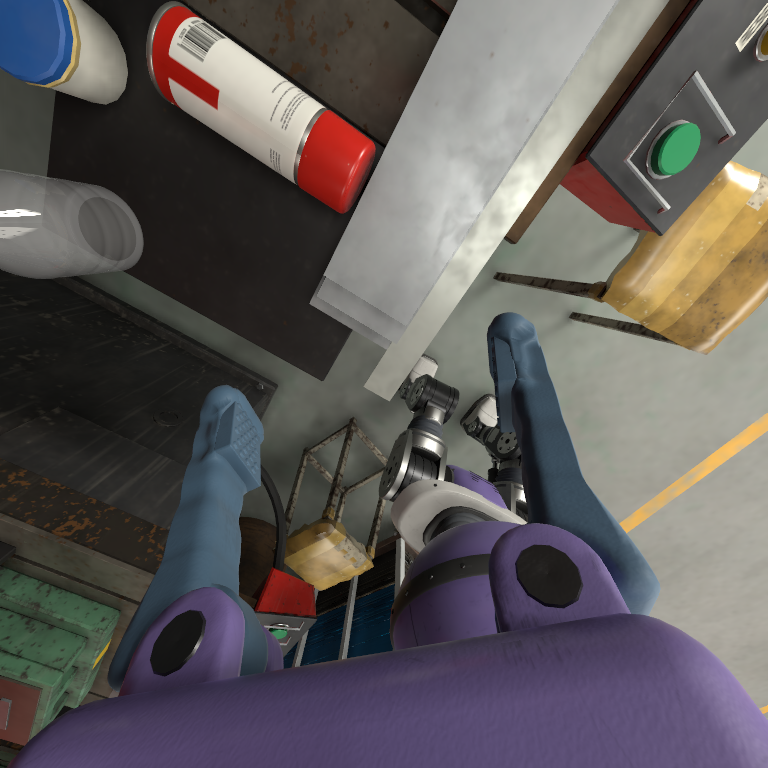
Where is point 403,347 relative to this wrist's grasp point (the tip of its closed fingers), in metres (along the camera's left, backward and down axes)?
(-0.037, -0.353, -0.053)

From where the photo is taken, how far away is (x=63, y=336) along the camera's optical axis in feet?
3.38

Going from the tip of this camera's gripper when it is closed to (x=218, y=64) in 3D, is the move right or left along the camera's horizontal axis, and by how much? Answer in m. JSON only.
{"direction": "left", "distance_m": 0.118}

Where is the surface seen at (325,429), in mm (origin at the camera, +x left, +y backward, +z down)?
(271, -1475, 211)

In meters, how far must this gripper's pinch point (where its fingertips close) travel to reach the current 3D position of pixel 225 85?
0.28

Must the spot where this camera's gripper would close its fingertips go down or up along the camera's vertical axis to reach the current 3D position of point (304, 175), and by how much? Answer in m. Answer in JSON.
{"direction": "up", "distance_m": 0.177}

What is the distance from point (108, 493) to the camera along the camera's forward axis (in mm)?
723

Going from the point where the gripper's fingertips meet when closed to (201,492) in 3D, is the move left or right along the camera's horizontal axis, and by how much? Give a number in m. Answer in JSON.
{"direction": "left", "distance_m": 0.045}

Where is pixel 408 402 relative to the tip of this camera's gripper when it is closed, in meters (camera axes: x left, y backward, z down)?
(-0.087, -0.893, 0.062)

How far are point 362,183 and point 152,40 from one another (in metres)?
0.18

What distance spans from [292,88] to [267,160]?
55 millimetres

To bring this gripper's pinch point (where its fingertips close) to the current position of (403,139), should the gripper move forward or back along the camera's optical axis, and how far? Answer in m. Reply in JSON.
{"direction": "forward", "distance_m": 0.139}

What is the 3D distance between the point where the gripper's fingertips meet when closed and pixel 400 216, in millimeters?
226

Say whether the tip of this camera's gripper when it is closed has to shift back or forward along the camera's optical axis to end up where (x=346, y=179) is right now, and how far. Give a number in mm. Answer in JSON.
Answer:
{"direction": "forward", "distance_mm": 131}

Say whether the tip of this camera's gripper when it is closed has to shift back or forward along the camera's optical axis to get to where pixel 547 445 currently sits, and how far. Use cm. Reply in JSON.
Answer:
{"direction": "back", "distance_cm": 6.3}

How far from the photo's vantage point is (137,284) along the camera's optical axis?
1.25 m

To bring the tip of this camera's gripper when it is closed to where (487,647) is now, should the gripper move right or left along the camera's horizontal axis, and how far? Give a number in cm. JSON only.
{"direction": "right", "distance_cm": 1.9}

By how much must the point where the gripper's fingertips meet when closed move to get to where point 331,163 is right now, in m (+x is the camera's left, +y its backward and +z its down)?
(0.036, -0.126, -0.179)

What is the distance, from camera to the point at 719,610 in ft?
5.97

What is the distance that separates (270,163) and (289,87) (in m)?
0.06
